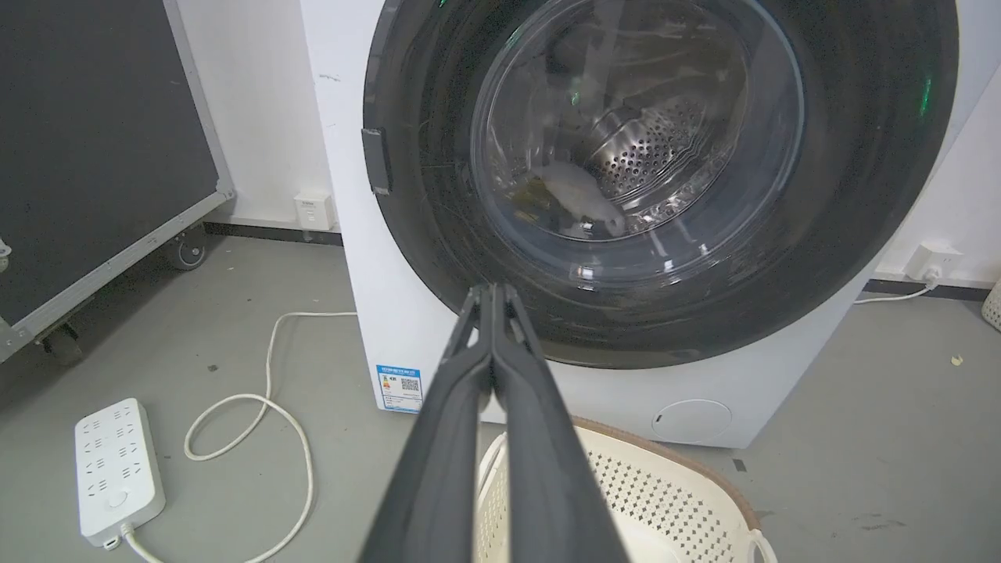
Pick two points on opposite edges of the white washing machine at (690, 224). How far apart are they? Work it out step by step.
True size ≈ 55.4 cm
Edge pixels: (341, 224), (898, 224)
Size in the image = 898 - 341 = 557 px
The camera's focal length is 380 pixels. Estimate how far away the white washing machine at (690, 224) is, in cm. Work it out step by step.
Distance = focal length * true size / size in the image = 380 * 55.4 / 557 = 37.8 cm
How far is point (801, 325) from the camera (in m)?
0.456
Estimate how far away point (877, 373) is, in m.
0.785
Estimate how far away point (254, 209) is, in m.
1.135
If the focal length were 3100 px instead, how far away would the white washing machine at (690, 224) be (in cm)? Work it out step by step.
Distance = focal length * true size / size in the image = 3100 * 55.4 / 557 = 308.3 cm
